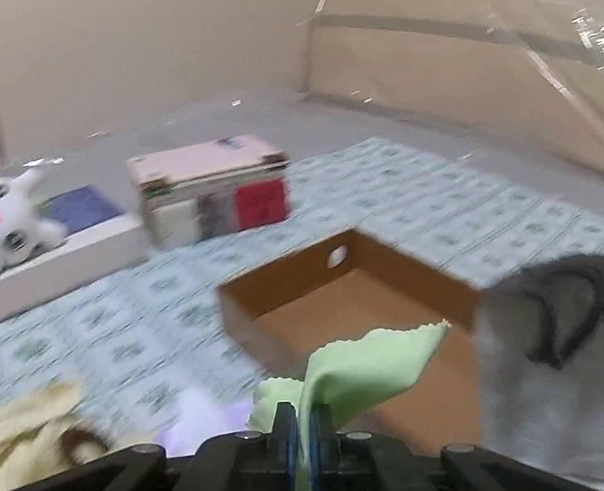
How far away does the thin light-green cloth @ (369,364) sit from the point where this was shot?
about 0.139 metres

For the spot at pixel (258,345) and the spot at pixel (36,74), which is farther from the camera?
the spot at pixel (36,74)

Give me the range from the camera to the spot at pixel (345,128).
about 1.349 metres

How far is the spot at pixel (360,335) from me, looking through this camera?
about 0.508 metres

